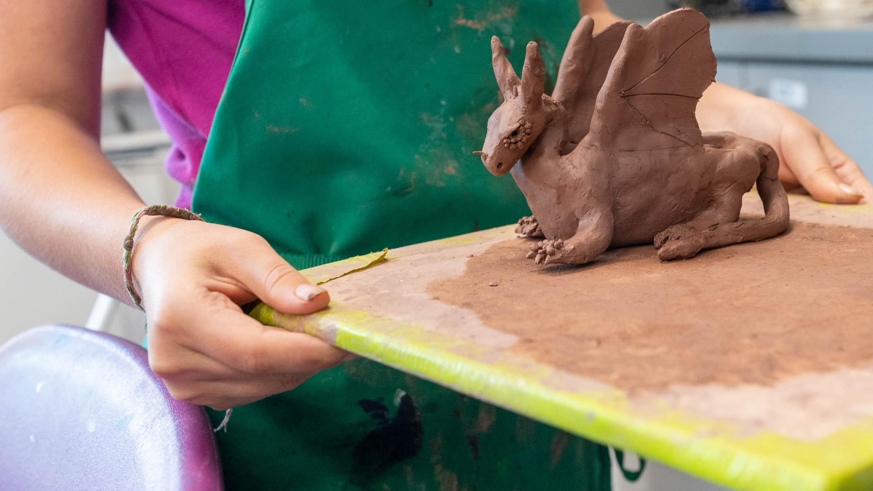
**Question:** Give your best guess for how wide the braided cord bracelet is. Tell me briefly.
**Answer:** Best guess: 2.1 in.

**Question:** In the real world, how wide is the clay dragon sculpture? Tell me briefly.
**Answer:** Looks like 8.0 in.

